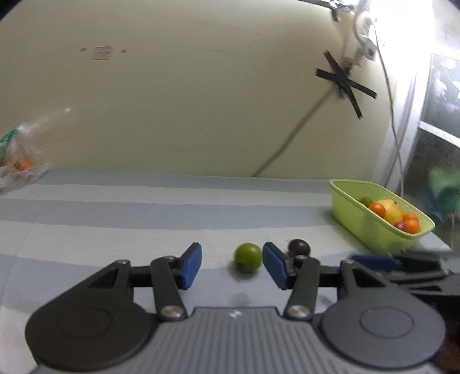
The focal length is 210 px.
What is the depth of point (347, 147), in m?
0.514
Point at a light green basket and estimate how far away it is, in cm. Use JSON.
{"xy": [379, 235], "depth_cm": 23.4}
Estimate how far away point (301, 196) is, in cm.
39.6
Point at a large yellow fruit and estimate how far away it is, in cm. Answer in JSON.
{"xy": [393, 216], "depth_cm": 24.8}
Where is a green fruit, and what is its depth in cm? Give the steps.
Location: (248, 255)
Edges: (248, 242), (248, 272)
Apparent size = 272 − 242 = 30 px
Actual size ≈ 2.8 cm
Depth = focal length × actual size ÷ apparent size = 210 × 2.8 ÷ 30 = 19.6 cm
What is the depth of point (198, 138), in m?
0.384
